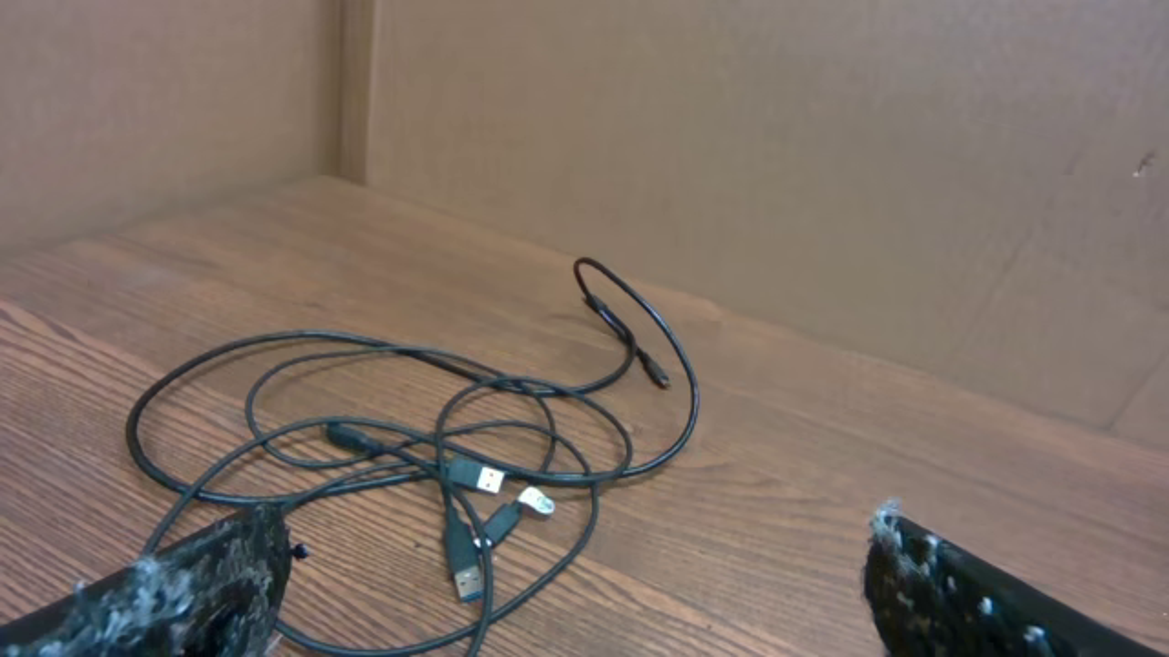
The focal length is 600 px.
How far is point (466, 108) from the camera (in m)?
0.642
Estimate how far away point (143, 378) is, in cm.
35.4
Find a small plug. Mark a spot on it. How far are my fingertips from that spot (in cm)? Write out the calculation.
Where the fingertips would meet: at (580, 540), depth: about 9.5 cm
Small plug: at (468, 473), depth: about 33.2 cm
Ahead = object depth - fingertip depth = 33.2 - 9.5 = 23.7 cm
Right of the fingertips: about -6.5 cm
Down from the fingertips: about 4.6 cm
Total distance = sqrt(ahead^2 + right^2 + down^2) = sqrt(23.7^2 + (-6.5)^2 + 4.6^2) = 25.0 cm
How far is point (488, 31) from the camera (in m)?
0.602
